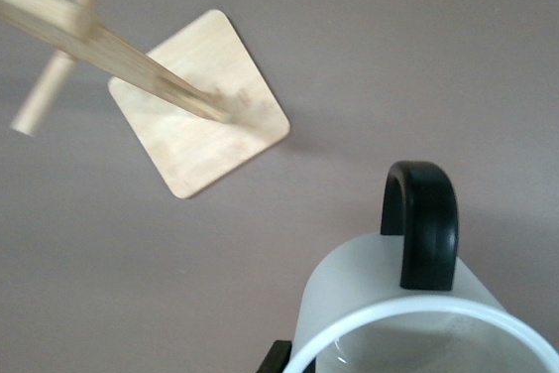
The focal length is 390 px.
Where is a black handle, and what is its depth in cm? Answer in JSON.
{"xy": [421, 226], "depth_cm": 10.9}
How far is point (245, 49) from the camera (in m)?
0.43
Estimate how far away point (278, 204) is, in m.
0.46
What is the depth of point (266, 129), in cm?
44.0
